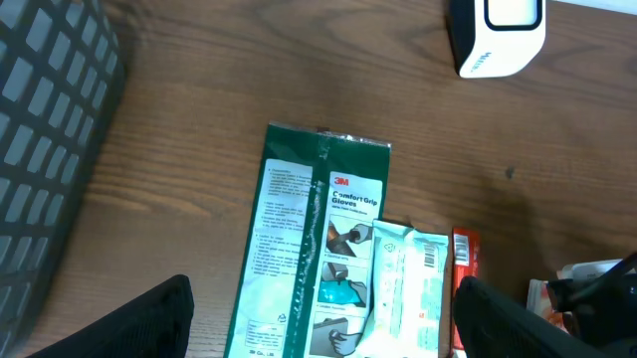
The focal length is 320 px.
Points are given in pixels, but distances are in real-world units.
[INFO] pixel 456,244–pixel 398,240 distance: 72 millimeters
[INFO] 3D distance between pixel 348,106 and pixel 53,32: 270 millimeters
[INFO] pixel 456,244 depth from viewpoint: 351 millimeters
